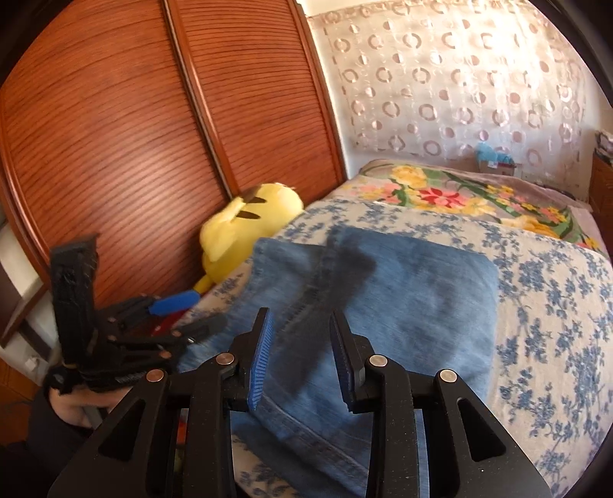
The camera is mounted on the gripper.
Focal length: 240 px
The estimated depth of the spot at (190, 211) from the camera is 76.5 cm.
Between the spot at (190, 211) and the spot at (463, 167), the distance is 197.4 cm.
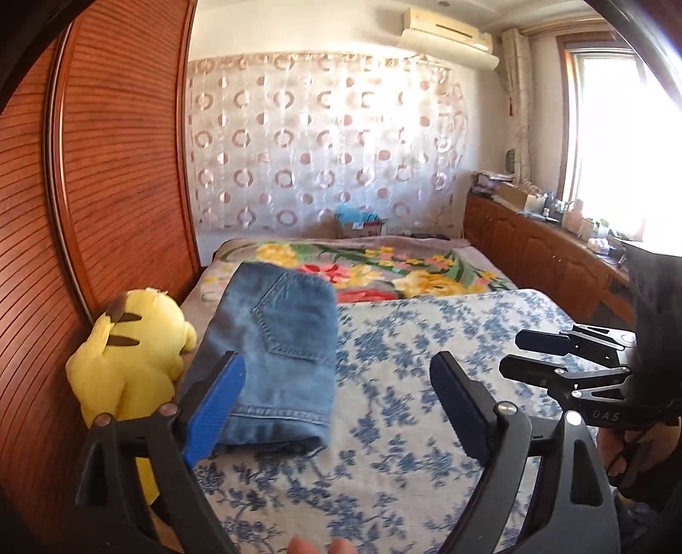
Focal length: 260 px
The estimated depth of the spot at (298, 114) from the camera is 162.8 cm.
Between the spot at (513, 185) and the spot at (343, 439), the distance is 209.6 cm.
